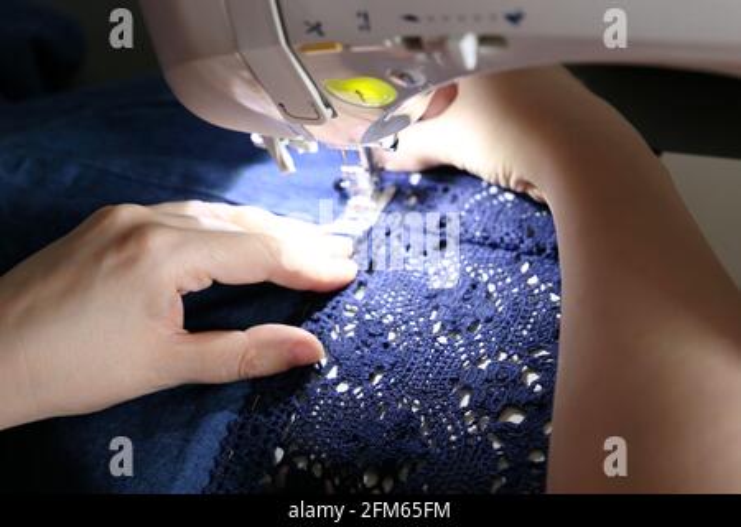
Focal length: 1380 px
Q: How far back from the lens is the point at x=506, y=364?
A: 600 mm.
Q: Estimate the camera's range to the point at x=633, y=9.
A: I'd say 478 mm.
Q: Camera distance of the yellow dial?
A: About 549 mm.
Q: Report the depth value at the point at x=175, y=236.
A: 605 mm or so.
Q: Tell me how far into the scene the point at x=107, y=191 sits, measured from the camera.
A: Somewhere near 713 mm.
